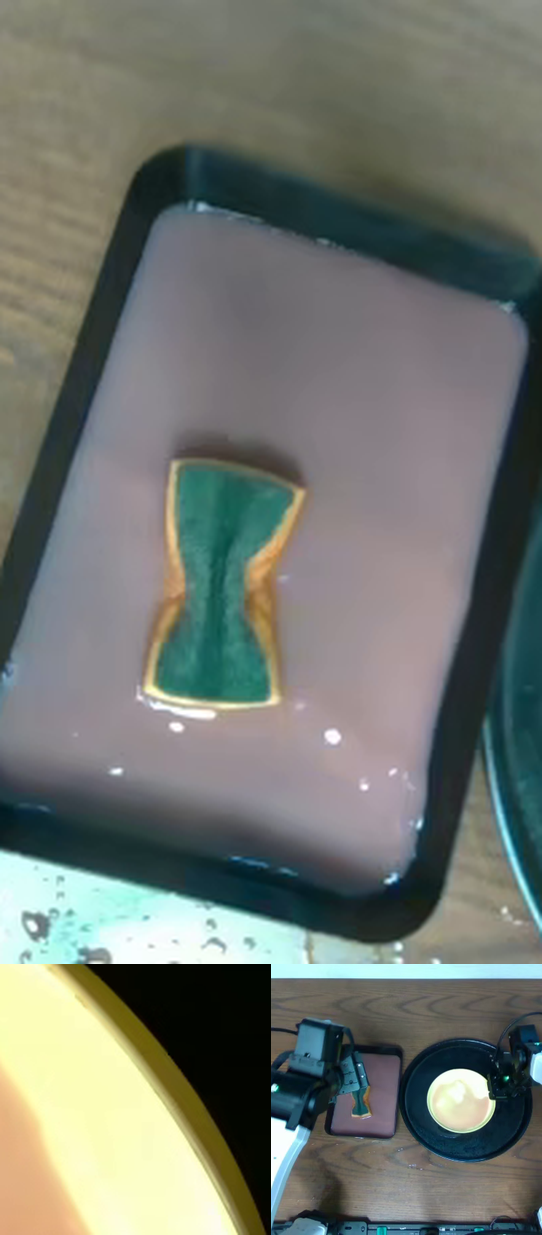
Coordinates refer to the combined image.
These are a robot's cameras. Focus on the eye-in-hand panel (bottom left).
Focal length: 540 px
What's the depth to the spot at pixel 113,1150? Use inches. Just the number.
4.5
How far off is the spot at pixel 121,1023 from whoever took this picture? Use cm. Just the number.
10.6
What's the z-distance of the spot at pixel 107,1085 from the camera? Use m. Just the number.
0.111
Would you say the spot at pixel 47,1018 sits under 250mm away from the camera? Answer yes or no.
yes
